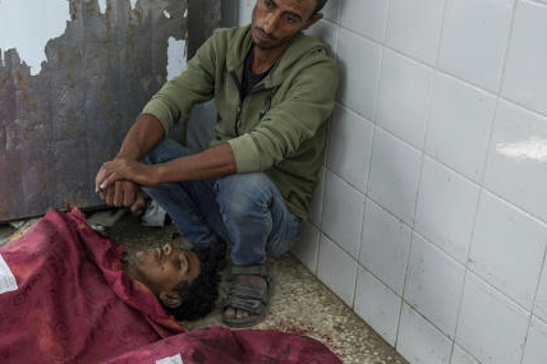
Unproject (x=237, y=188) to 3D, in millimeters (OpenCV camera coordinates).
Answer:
(-109, 19, 2337)

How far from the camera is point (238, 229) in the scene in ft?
7.86

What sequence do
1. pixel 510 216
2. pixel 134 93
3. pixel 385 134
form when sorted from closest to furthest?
pixel 510 216 → pixel 385 134 → pixel 134 93

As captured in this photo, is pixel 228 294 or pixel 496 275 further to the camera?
pixel 228 294

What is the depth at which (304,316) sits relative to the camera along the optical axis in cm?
248

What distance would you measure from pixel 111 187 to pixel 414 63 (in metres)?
0.92

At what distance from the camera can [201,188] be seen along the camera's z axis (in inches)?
101

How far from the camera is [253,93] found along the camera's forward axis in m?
2.43

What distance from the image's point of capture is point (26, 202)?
2.67 meters

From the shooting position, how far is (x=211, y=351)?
1.79 meters

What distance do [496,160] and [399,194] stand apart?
380 millimetres

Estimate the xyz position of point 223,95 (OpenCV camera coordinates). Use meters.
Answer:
(-0.16, -0.27, 2.53)

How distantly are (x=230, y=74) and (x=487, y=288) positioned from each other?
1.01 meters

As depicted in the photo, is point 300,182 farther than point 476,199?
Yes

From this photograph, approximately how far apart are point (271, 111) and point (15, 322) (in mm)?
905

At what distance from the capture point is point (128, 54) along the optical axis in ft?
8.61

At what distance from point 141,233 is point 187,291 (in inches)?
25.0

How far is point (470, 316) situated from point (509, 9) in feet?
2.47

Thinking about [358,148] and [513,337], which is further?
[358,148]

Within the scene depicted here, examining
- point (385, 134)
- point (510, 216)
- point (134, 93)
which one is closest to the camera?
point (510, 216)

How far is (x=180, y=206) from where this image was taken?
258 centimetres

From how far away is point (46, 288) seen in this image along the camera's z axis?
2.04 metres

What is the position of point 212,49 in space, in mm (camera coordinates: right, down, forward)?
(-193, -415, 2507)
